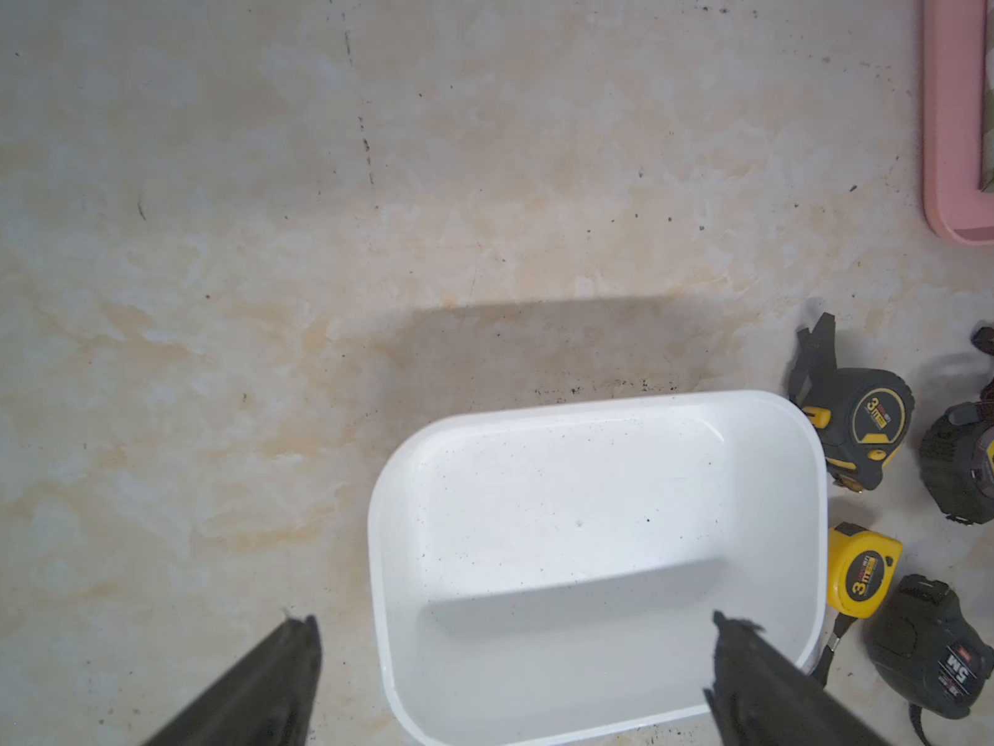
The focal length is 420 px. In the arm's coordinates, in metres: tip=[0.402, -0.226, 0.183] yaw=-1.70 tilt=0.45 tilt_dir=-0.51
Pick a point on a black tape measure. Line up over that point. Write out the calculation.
Black tape measure: at (855, 402)
Where the gripper would land: (453, 468)
Gap right in the image ≈ 0.248 m
Gap up in the image ≈ 0.037 m
Image right, in the arm's axes = (cos(yaw), sin(yaw)) = (cos(-1.70), sin(-1.70)) = (-0.129, -0.992)
Image up, in the arm's axes = (-sin(yaw), cos(yaw)) = (0.992, -0.129)
Move = gap right × image right + gap up × image up = 0.248 × (-0.129, -0.992) + 0.037 × (0.992, -0.129) = (0.005, -0.251) m
Target = tip + move = (0.402, -0.226) + (0.005, -0.251) = (0.407, -0.477) m
Distance to move = √(0.005² + (-0.251)²) = 0.251 m
Lined up already (within 0.02 m)? 0.251 ≥ 0.02, so no
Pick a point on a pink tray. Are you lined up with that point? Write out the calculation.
Pink tray: at (971, 216)
Where the gripper would land: (453, 468)
Gap right in the image ≈ 0.359 m
Gap up in the image ≈ 0.157 m
Image right, in the arm's axes = (cos(yaw), sin(yaw)) = (cos(-1.70), sin(-1.70)) = (-0.129, -0.992)
Image up, in the arm's axes = (-sin(yaw), cos(yaw)) = (0.992, -0.129)
Move = gap right × image right + gap up × image up = 0.359 × (-0.129, -0.992) + 0.157 × (0.992, -0.129) = (0.109, -0.376) m
Target = tip + move = (0.402, -0.226) + (0.109, -0.376) = (0.511, -0.602) m
Distance to move = √(0.109² + (-0.376)²) = 0.391 m
Lined up (within 0.02 m)? 0.391 ≥ 0.02, so no
